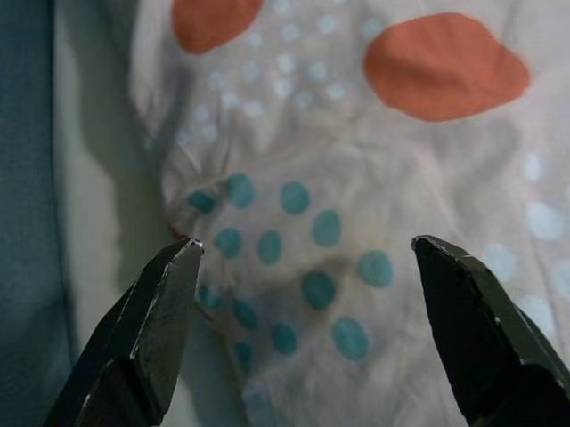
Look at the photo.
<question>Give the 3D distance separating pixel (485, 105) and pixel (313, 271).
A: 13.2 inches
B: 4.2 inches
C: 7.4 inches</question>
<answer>B</answer>
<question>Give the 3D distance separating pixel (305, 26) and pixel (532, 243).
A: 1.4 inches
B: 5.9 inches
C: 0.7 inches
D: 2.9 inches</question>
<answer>B</answer>
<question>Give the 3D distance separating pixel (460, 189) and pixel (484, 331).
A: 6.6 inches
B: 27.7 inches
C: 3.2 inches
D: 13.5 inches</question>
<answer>C</answer>
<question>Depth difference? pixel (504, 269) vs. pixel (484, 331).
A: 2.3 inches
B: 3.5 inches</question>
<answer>A</answer>
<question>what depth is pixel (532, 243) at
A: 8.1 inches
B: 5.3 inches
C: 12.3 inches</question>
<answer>B</answer>
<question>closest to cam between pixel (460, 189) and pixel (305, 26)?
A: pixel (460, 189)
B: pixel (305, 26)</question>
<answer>A</answer>
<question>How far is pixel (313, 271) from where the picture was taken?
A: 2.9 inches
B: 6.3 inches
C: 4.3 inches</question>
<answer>B</answer>
